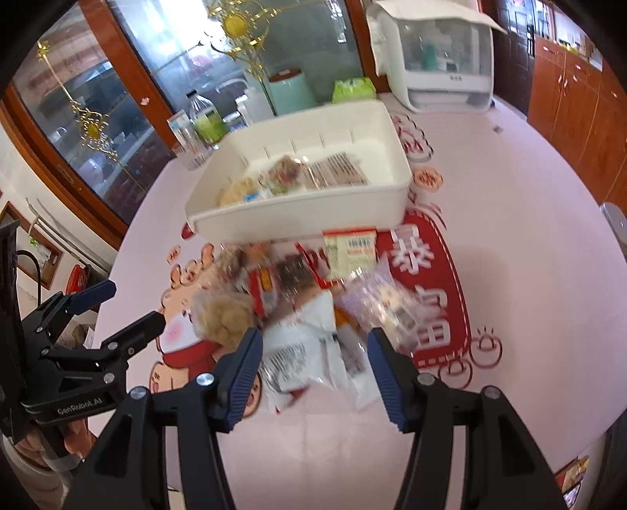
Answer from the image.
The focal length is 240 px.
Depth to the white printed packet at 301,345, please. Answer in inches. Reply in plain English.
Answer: I'd say 7.9 in.
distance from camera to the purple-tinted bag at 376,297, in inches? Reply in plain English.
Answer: Maybe 8.8 in.
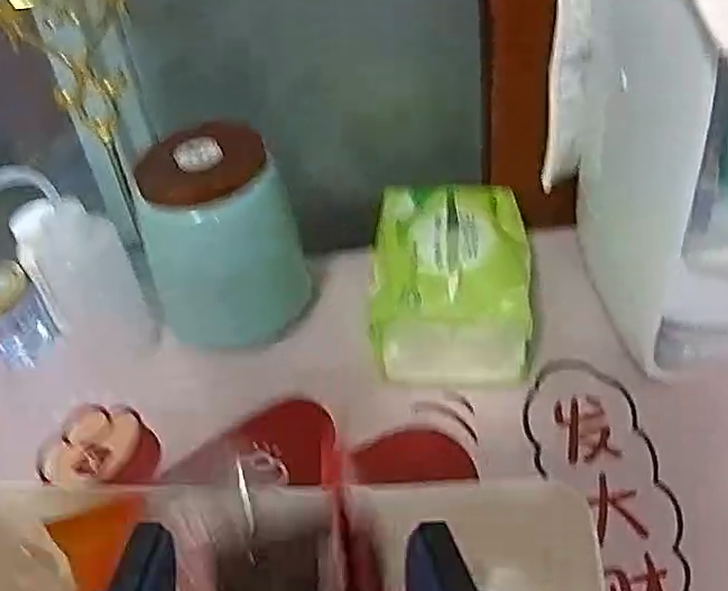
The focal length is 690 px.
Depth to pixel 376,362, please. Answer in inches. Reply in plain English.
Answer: I'd say 18.3 in.
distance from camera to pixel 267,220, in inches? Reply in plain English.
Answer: Maybe 17.2 in.
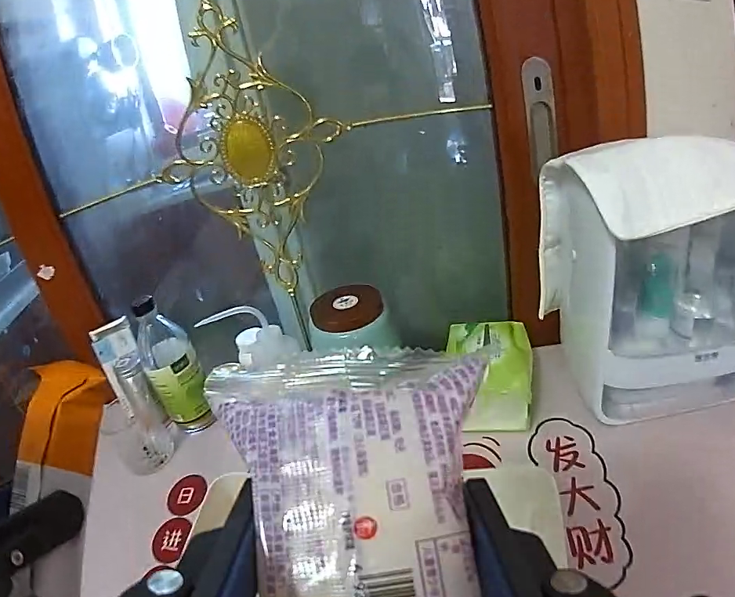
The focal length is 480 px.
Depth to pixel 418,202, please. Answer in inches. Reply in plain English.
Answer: I'd say 23.2 in.
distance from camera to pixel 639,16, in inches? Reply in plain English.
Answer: Maybe 16.5 in.
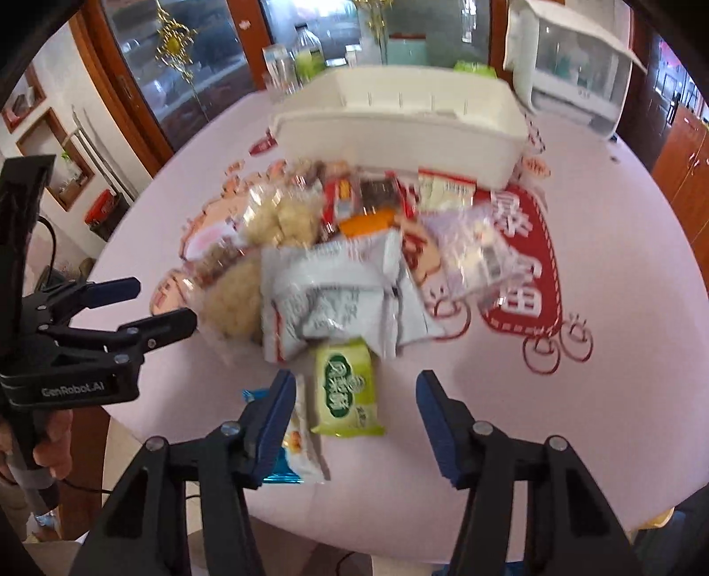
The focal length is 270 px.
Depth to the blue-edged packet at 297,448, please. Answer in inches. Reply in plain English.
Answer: I'd say 6.5 in.
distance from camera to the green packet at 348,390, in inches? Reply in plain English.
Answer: Maybe 7.1 in.
